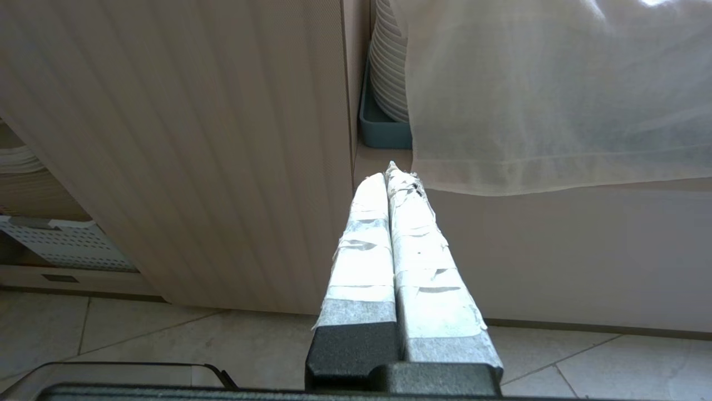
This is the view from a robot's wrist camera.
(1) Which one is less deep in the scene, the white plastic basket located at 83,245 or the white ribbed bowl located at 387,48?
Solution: The white ribbed bowl.
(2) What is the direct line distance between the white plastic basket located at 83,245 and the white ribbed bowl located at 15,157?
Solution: 199 mm.
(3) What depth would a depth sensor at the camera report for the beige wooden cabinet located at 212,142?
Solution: 412 mm.
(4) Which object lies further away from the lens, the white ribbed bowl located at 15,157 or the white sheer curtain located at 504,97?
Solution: The white ribbed bowl.
